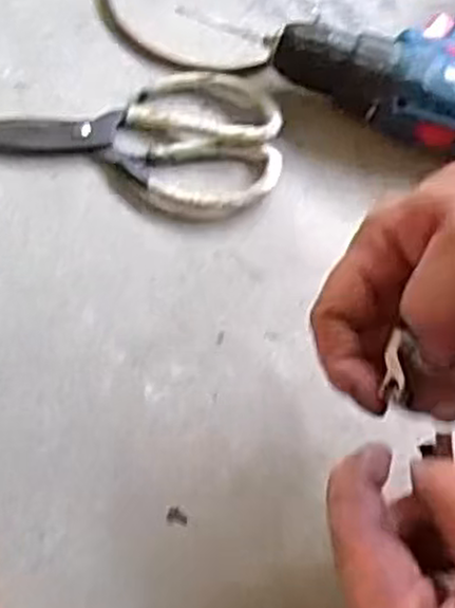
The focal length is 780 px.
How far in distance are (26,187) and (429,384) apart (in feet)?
0.84

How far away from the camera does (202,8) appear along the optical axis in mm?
528

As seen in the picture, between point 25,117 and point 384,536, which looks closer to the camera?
point 384,536

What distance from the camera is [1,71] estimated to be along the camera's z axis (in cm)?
48.9

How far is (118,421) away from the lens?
1.321 ft

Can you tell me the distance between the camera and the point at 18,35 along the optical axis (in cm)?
50.2

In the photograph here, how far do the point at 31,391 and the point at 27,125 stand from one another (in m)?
0.17

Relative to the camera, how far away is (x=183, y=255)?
447 mm

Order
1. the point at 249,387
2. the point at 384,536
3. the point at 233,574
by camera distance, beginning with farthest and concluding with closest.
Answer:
the point at 249,387 → the point at 233,574 → the point at 384,536

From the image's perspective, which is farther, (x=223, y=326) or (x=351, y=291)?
(x=223, y=326)

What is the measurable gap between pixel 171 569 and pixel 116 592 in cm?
2.9

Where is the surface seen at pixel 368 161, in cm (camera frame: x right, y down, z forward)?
(8.7, -8.8, 49.6)

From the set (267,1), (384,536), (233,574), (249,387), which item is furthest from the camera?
(267,1)

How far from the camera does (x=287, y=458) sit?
406 millimetres

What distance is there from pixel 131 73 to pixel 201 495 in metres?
0.26

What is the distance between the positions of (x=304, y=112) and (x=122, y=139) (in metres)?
0.12

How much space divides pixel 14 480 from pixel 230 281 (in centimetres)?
16.1

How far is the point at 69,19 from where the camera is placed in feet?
1.68

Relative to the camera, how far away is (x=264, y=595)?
375mm

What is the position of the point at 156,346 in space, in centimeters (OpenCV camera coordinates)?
(-3.9, 2.3, 42.3)

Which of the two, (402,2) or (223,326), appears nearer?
(223,326)

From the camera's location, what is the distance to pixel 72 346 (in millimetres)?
416

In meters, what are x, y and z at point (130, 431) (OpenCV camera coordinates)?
(-0.051, 0.067, 0.402)
